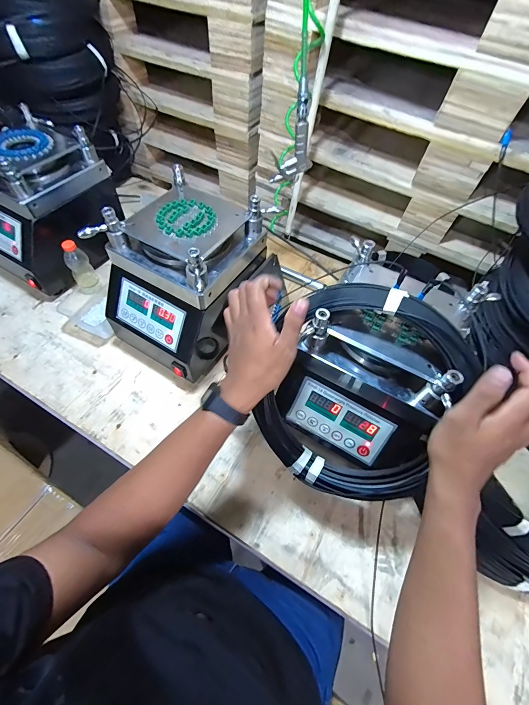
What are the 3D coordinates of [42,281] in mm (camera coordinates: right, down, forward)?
(-539, -171, 751)

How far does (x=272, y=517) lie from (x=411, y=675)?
0.285 metres

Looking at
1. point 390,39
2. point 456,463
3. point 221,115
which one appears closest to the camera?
point 456,463

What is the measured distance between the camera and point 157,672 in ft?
0.861

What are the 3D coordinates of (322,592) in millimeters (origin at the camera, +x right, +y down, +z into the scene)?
(92, 382, 494)

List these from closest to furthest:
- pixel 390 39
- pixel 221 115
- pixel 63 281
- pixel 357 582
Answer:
1. pixel 357 582
2. pixel 390 39
3. pixel 63 281
4. pixel 221 115

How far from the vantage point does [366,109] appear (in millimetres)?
718

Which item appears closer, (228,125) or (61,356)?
(61,356)

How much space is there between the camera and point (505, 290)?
60.1 cm

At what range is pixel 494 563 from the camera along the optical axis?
49.5 cm

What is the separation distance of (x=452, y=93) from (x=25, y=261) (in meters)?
0.976

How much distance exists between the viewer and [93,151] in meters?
0.714

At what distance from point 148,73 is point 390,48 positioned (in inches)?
31.47

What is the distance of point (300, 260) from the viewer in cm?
91.3

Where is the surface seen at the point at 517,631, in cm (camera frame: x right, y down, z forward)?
(39.3, 43.4, 48.2)

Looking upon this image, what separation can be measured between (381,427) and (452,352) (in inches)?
6.13

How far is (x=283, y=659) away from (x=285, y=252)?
86.9 cm

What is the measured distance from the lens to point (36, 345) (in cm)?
70.8

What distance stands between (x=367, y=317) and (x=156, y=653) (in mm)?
438

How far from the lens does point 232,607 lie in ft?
1.370

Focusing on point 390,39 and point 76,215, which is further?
point 76,215

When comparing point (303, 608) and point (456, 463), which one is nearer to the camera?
point (456, 463)

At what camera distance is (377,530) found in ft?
1.774
